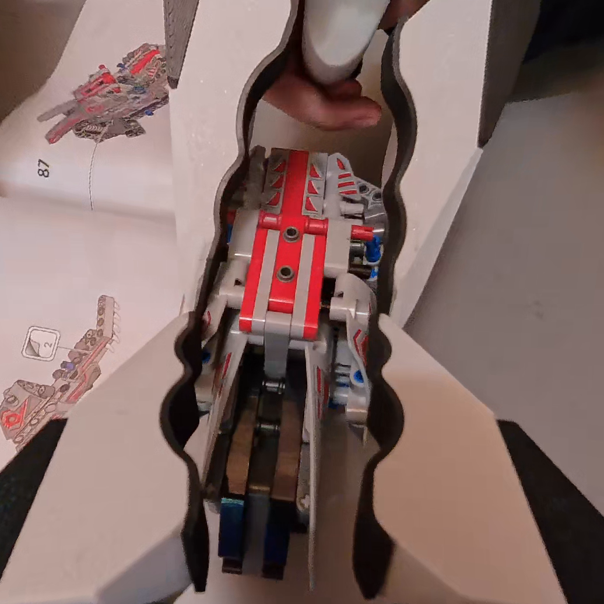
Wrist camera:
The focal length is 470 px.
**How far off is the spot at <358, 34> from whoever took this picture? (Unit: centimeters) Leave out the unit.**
17.7

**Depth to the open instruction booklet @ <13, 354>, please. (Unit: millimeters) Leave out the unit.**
222

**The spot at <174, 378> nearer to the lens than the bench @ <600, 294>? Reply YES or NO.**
YES

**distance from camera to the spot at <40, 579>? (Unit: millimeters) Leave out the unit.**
58

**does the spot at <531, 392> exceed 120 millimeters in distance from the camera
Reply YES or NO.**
YES

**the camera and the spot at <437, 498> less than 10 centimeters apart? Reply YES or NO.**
YES

